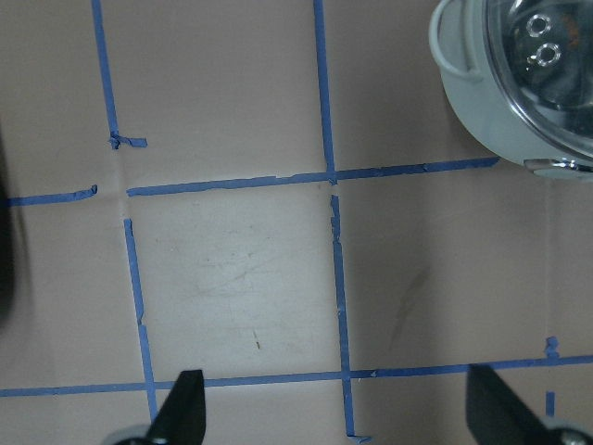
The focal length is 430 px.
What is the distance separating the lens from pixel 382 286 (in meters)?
0.499

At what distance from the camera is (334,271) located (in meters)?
0.498

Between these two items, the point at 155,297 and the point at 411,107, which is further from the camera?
the point at 155,297

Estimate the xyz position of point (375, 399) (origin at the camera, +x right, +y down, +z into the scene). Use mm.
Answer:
(91, 215, 519)

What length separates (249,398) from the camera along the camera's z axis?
52.6 centimetres

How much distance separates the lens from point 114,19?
0.466 metres

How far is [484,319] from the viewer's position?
0.498 metres

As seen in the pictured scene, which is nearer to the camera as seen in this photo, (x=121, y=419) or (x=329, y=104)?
(x=329, y=104)

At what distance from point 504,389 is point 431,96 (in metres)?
0.396

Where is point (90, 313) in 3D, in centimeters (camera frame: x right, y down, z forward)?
(-25.5, 11.2, 51.8)

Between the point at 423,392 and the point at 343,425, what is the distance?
0.106m

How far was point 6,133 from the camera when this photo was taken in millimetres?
490

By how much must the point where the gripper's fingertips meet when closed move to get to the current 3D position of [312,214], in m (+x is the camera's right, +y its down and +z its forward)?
(0.002, -0.067, 0.329)

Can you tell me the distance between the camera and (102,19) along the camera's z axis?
1.532 feet

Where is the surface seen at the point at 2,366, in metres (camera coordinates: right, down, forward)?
(-0.373, 0.182, 0.533)

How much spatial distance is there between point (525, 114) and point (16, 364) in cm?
62.5

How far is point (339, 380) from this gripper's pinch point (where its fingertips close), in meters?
0.383

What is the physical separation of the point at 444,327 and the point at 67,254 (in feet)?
1.489

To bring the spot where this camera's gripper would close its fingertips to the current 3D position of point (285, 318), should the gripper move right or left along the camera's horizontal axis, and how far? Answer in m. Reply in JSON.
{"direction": "left", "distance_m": 0.029}

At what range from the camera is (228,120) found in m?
0.478

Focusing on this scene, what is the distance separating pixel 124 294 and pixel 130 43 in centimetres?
28.7

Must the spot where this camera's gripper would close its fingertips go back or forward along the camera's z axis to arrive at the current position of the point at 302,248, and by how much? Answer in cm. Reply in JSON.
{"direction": "forward", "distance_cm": 33.6}

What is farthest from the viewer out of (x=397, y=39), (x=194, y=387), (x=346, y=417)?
(x=346, y=417)

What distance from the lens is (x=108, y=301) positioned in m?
0.515

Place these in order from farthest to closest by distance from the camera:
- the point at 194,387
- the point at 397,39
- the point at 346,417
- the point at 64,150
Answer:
1. the point at 346,417
2. the point at 64,150
3. the point at 397,39
4. the point at 194,387

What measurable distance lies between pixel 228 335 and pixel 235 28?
35.0cm

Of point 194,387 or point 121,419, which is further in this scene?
point 121,419
